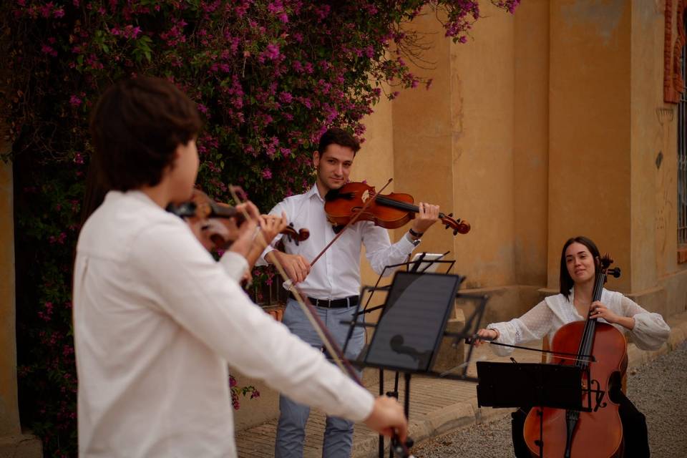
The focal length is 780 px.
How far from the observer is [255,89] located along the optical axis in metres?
4.37

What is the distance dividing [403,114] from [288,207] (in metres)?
3.76

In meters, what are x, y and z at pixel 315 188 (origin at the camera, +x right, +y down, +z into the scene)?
(-0.16, -0.22, 4.31)

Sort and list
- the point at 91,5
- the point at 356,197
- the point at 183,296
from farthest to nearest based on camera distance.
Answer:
1. the point at 356,197
2. the point at 91,5
3. the point at 183,296

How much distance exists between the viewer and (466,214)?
28.1 ft

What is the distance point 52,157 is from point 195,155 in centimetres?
239

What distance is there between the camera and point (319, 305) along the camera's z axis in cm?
414

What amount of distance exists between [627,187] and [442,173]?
7.50 feet

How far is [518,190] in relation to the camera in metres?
9.25

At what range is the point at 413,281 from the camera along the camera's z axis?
2605mm

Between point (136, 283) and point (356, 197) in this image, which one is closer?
point (136, 283)

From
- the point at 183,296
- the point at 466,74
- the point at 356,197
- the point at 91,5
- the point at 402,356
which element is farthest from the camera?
the point at 466,74

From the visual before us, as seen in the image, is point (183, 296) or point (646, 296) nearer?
point (183, 296)

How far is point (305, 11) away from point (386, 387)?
3.15m

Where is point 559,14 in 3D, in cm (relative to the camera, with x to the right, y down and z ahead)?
(246, -244, 882)

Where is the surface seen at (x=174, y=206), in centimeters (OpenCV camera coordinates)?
(-43, -6, 199)

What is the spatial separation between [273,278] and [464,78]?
375 cm

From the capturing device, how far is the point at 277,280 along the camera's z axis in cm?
575

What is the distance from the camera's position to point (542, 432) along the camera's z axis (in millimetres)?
3918

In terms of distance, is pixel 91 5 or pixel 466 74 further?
pixel 466 74

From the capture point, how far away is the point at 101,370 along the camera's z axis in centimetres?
181

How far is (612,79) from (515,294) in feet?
8.77

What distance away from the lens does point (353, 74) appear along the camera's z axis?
16.6 feet
